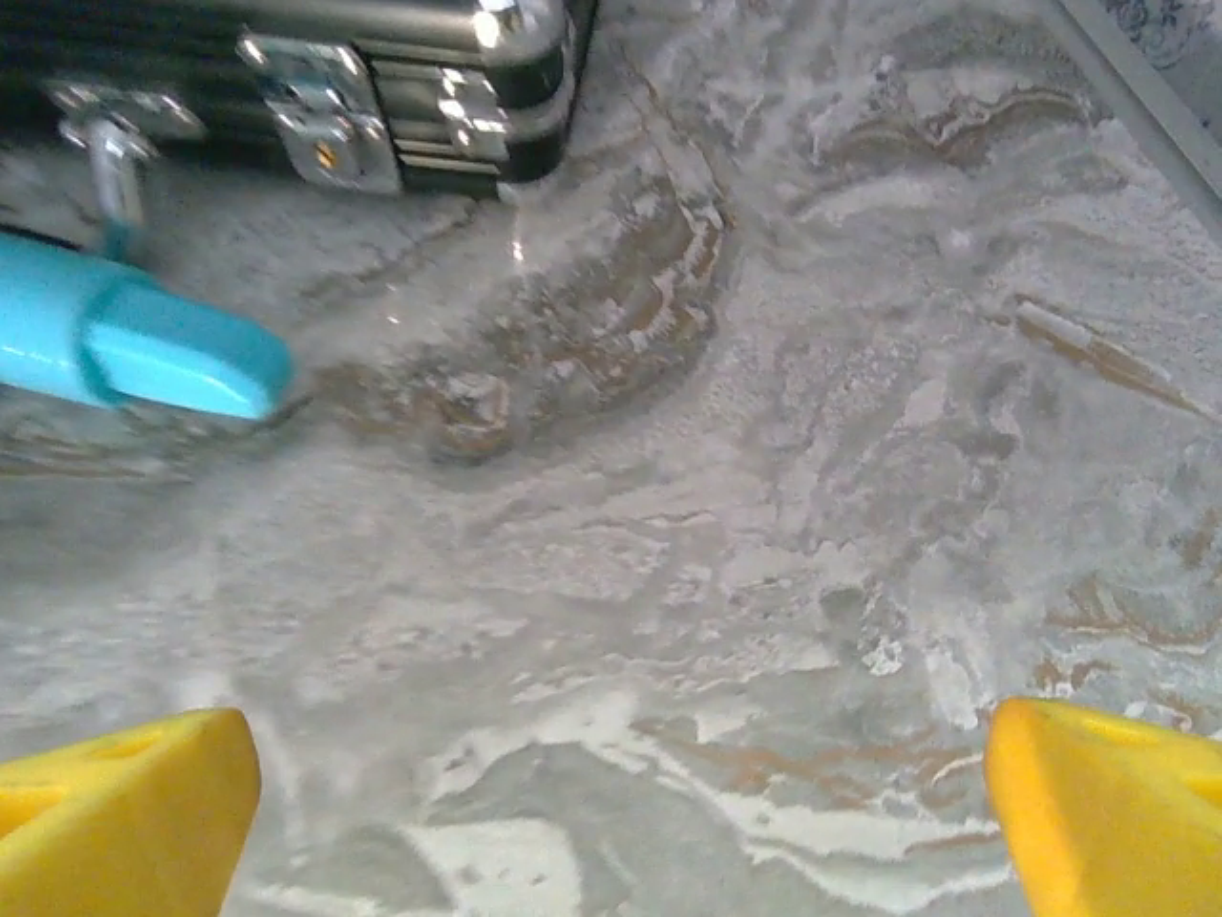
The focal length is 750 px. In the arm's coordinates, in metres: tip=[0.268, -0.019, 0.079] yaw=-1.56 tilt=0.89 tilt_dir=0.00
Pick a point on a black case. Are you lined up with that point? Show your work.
Black case: pixel (384, 96)
Where the gripper would land if it went straight down: (619, 771)
Error right in the image: about -0.050 m
Error up in the image: about 0.135 m
Image right, in the arm's axes = (cos(yaw), sin(yaw)) = (cos(-1.56), sin(-1.56)) = (0.011, -1.000)
Image up, in the arm's axes = (-sin(yaw), cos(yaw)) = (1.000, 0.011)
Move = error right * image right + error up * image up = -0.050 * (0.011, -1.000) + 0.135 * (1.000, 0.011) = (0.134, 0.051) m
Target = tip + move = (0.268, -0.019) + (0.134, 0.051) = (0.402, 0.032) m
Length of the move = sqrt(0.134^2 + 0.051^2) = 0.143 m
Lined up (within 0.02 m)? 0.143 >= 0.02, so no
